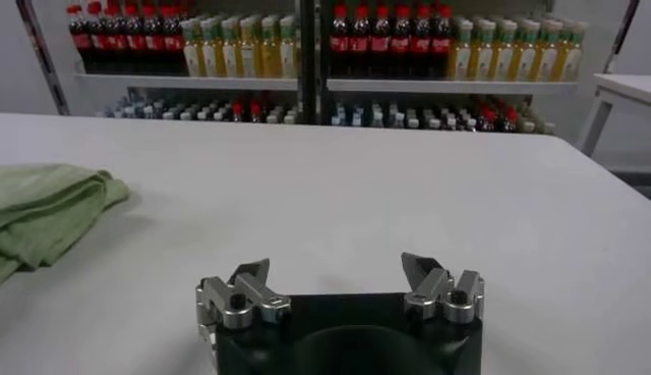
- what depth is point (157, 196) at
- ~381 millimeters
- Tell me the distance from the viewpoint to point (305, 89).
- ~1172 millimeters
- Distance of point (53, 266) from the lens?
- ~284 millimeters
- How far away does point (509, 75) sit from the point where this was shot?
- ~1173 millimeters
